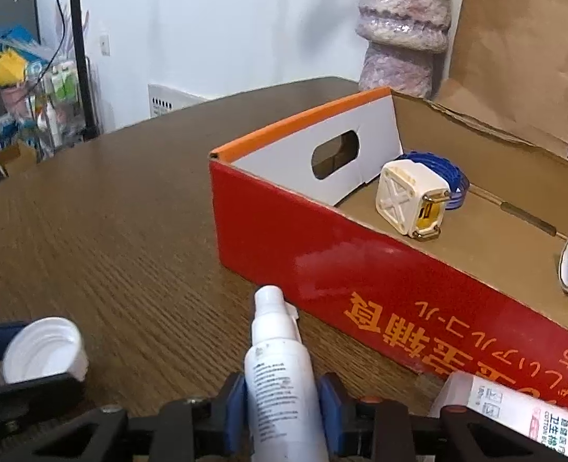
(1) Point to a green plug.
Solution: I don't see the green plug anywhere in the frame.
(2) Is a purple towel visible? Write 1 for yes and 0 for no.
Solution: 0
